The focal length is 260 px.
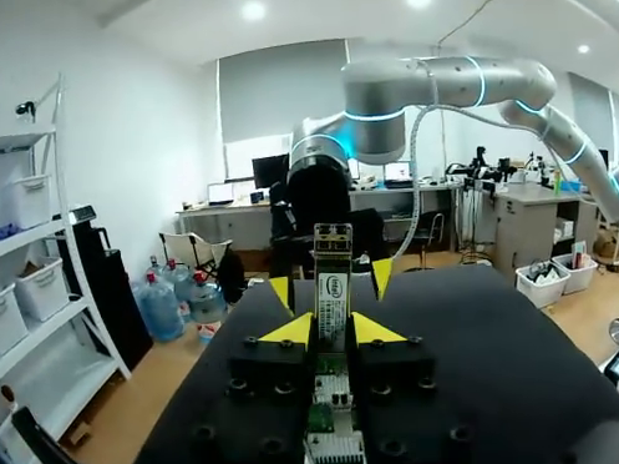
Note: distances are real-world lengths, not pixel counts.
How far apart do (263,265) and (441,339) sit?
9.521ft

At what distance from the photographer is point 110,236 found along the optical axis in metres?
1.654

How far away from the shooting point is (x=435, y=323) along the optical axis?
446 mm

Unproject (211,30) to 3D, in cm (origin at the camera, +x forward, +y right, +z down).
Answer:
(191.2, -104.3, -197.3)

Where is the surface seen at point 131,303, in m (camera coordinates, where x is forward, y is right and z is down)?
(1.390, -1.178, 0.484)

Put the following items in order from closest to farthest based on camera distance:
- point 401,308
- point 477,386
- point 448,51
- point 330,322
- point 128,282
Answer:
point 330,322 → point 477,386 → point 401,308 → point 128,282 → point 448,51

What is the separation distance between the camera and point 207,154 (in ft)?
10.363

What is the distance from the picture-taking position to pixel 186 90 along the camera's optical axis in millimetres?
2592

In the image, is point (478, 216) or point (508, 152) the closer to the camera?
point (478, 216)

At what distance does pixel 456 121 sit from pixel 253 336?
10.136 ft

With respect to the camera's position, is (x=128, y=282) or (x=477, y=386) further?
(x=128, y=282)

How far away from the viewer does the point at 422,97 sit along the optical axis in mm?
335

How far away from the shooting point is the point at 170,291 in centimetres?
162.8

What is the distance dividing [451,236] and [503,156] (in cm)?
127.7

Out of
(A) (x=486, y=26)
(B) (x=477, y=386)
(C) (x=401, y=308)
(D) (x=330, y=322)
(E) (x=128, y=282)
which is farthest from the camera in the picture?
(A) (x=486, y=26)

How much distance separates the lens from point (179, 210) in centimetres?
266.0

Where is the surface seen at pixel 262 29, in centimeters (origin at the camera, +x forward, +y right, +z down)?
(210.0, -54.7, -208.4)

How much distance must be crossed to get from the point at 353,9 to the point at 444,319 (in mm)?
2632

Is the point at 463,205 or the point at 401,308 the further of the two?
the point at 463,205

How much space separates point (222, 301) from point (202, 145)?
230.8cm

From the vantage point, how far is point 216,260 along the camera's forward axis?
87.24 inches

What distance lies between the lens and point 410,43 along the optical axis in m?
2.399

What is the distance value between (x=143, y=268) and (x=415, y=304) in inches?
91.38
